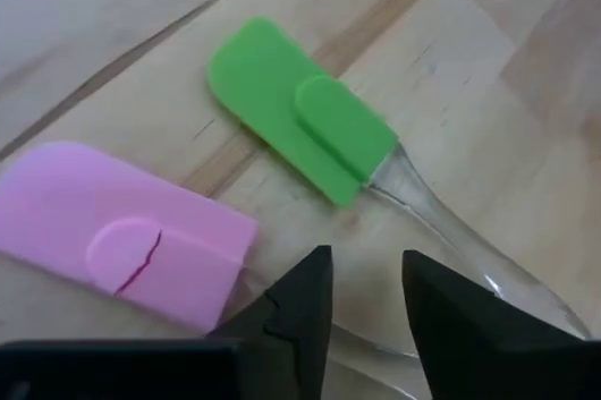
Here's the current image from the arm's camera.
Tell me the sideways offset of the small pink spatula near [116, 236] relative to the end effector. Measure in millimetres. No need to be exact. Positive means right.
Answer: -59
is the small green spatula near [297, 111] left of the jaws
True or false?
Answer: true
What depth would a depth sensor at the camera report for the small pink spatula near [116, 236] (millimetres)? No need to be exact.
Answer: 82
Should the arm shift up or down, in the image from its camera, to be aimed at the small pink spatula near [116, 236]?
Answer: up
In the wrist image, what vertical offset does the small green spatula near [297, 111] have from the end effector's pointing axis (millimetres)? No need to be exact. Count down as positive.
Answer: -44
Along the line the hand is pointing, how far ahead of the fingertips does the small green spatula near [297, 111] lie (millimetres)? No need to be exact.
Answer: 6
